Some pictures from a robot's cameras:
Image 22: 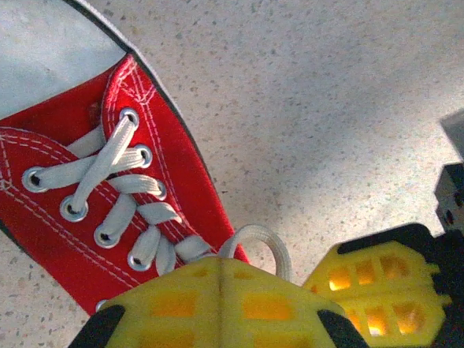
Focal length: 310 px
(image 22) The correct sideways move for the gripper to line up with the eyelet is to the left.
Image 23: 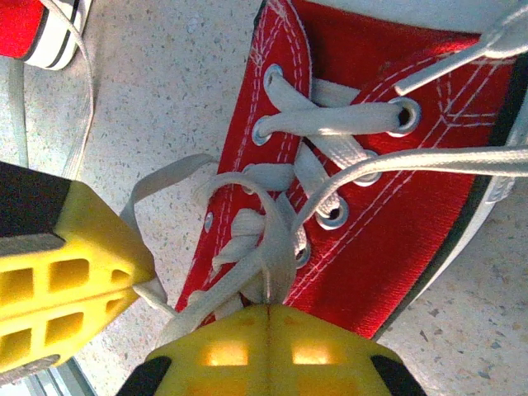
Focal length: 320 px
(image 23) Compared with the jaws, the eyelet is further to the right in the image.
